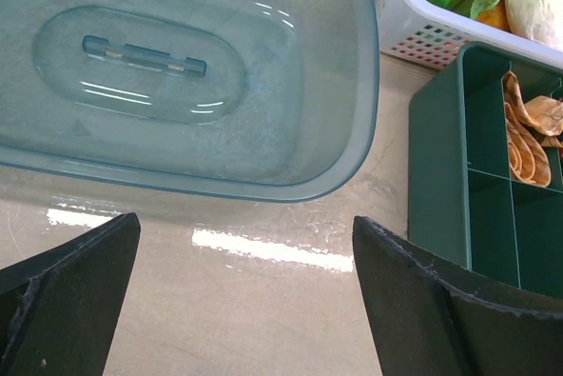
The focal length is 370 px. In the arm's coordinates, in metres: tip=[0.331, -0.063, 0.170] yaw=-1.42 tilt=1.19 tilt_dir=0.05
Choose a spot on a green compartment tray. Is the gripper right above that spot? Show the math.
Green compartment tray: at (496, 225)
Spot straight below the gripper: (203, 258)
Gap right in the image ~ 0.238 m
Gap up in the image ~ 0.027 m
Image right, in the arm's axes = (cos(yaw), sin(yaw)) = (cos(-1.42), sin(-1.42)) = (0.150, -0.989)
Image up, in the arm's axes = (-sin(yaw), cos(yaw)) = (0.989, 0.150)
Move = gap right * image right + gap up * image up = 0.238 * (0.150, -0.989) + 0.027 * (0.989, 0.150) = (0.062, -0.231) m
New position = tip + move = (0.331, -0.063) + (0.062, -0.231) = (0.393, -0.294) m
Length of the move = sqrt(0.062**2 + (-0.231)**2) = 0.239 m
Lined up (within 0.02 m)? 0.239 >= 0.02, so no
